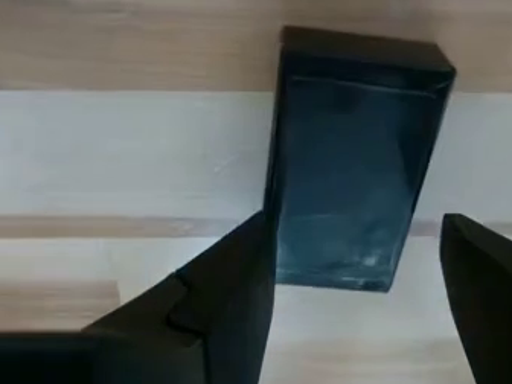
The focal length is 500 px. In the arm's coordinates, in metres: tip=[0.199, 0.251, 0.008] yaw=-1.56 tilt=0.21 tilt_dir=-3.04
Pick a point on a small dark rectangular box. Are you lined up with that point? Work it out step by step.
Small dark rectangular box: pixel (357, 154)
Going straight down, the gripper lands at: (359, 223)
Error right in the picture ≈ -0.002 m
Error up in the picture ≈ 0.018 m
Picture right, in the arm's axes = (cos(yaw), sin(yaw)) = (cos(-1.56), sin(-1.56)) = (0.011, -1.000)
Picture up, in the arm's axes = (-sin(yaw), cos(yaw)) = (1.000, 0.011)
Move = error right × picture right + error up × picture up = -0.002 × (0.011, -1.000) + 0.018 × (1.000, 0.011) = (0.018, 0.002) m
New position = tip + move = (0.199, 0.251) + (0.018, 0.002) = (0.217, 0.253) m
Distance to move = √(0.018² + 0.002²) = 0.018 m
Lined up (within 0.02 m)? 0.018 < 0.02, so yes
